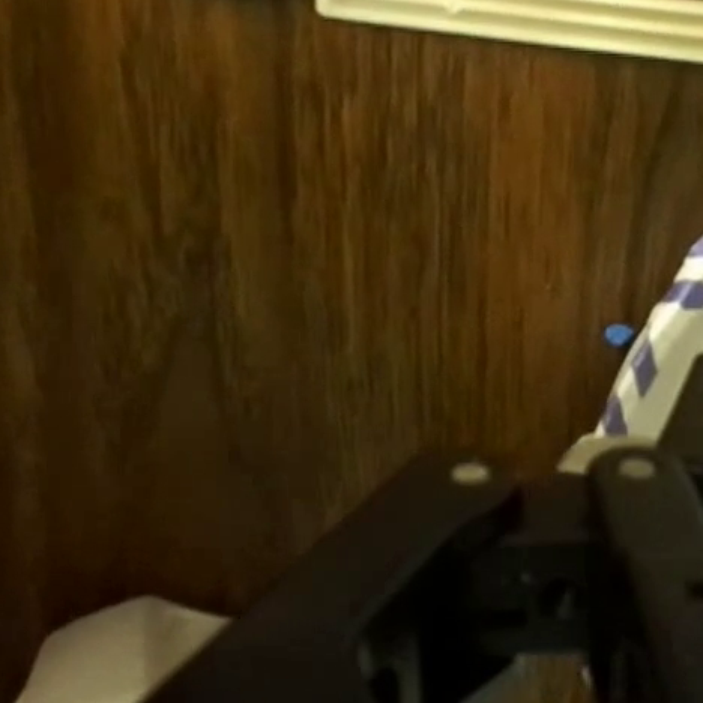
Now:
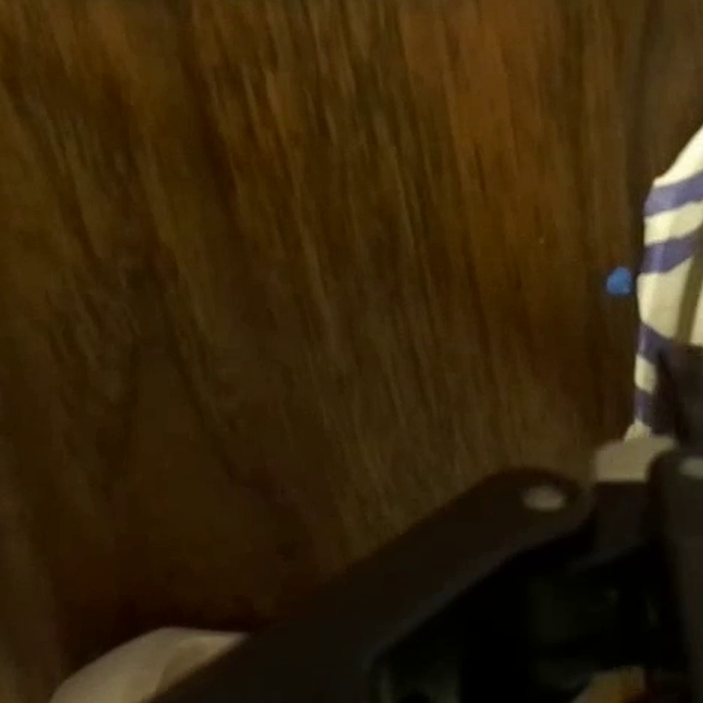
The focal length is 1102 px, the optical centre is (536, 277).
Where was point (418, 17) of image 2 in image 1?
[481, 70]
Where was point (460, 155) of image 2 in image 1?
[492, 197]
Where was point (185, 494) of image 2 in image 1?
[190, 472]
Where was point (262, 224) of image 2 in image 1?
[312, 229]
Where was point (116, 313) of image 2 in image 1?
[168, 288]
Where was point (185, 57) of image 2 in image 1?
[279, 69]
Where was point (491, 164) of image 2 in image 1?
[517, 210]
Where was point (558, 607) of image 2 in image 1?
on the gripper
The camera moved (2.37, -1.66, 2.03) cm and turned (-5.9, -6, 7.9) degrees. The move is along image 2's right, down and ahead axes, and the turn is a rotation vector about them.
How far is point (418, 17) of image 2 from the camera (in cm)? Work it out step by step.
In image 1: (481, 70)
Lens distortion: small
Without the rotation = (481, 70) rotated by (5.9, 6, -7.9) degrees = (560, -48)
Parallax in x = 560 - 418 = 142 px
Pixels from centre = 560 - 536 = 24 px
Depth = (focal length * move right - pixels from centre * move ahead) / parallax = (1102 * 2.37 - 24 * 2.03) / 142 = (2611.74 - 48.72) / 142 = 2563.02 / 142 = 18.0 cm
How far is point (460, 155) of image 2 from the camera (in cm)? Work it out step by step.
In image 1: (492, 197)
Lens distortion: small
Without the rotation = (492, 197) rotated by (5.9, 6, -7.9) degrees = (589, 81)
Parallax in x = 589 - 460 = 129 px
Pixels from centre = 589 - 536 = 53 px
Depth = (focal length * move right - pixels from centre * move ahead) / parallax = (1102 * 2.37 - 53 * 2.03) / 129 = (2611.74 - 107.59) / 129 = 2504.15 / 129 = 19.4 cm
